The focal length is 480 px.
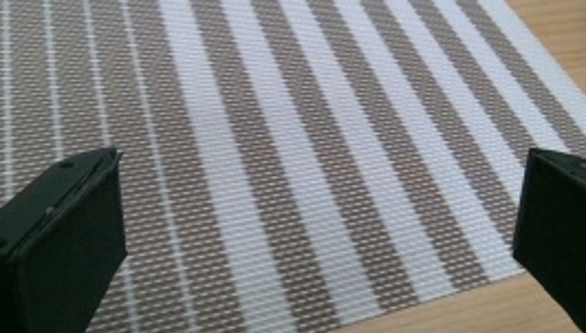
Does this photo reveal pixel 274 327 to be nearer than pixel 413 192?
Yes

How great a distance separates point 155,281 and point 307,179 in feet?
0.166

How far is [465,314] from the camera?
0.126 m

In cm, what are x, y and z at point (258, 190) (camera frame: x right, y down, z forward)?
(-1.0, 0.7, 13.4)

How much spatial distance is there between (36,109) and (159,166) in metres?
0.041

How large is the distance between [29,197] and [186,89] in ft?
0.276

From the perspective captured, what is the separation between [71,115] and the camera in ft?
0.446

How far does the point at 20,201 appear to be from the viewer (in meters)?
0.069

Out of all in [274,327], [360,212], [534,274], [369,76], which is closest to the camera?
[534,274]

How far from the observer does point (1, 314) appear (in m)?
0.060

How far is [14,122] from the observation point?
0.430 ft

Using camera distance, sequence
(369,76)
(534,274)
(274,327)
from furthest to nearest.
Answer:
(369,76) → (274,327) → (534,274)

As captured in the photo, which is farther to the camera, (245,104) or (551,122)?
(551,122)

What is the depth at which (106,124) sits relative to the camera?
0.447 feet

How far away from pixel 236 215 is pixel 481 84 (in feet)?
0.348

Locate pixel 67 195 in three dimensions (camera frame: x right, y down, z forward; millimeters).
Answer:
(-35, 4, 72)

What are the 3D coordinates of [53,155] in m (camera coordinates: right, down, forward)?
(-0.066, -0.003, 0.128)

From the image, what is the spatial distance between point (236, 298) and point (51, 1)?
121 mm

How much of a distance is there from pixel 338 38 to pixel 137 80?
7.4cm

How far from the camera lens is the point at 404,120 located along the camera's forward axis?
0.160 metres

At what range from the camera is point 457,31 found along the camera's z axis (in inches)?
7.55

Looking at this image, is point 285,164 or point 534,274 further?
point 285,164

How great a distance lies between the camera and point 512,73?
0.603 ft
